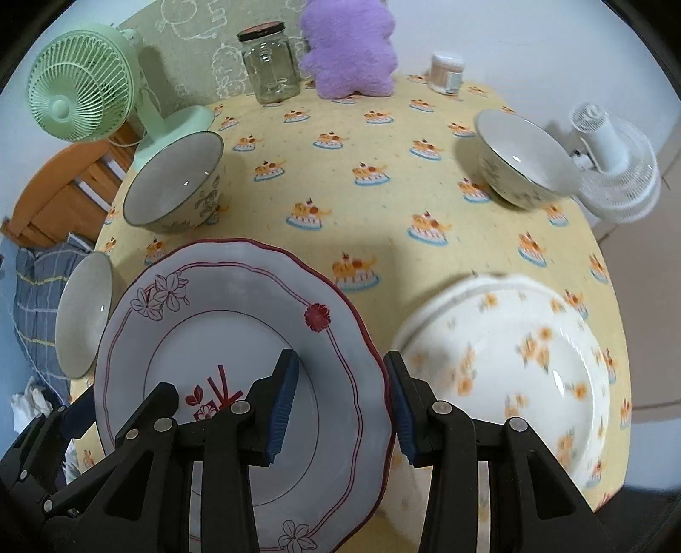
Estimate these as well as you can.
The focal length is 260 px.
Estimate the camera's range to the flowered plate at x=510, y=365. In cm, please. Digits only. 16
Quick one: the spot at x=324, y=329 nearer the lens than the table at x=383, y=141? Yes.
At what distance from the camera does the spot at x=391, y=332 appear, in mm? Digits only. 197
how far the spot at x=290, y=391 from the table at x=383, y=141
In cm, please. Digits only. 29
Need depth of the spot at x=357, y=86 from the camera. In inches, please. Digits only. 12
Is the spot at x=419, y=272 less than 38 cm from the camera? Yes.
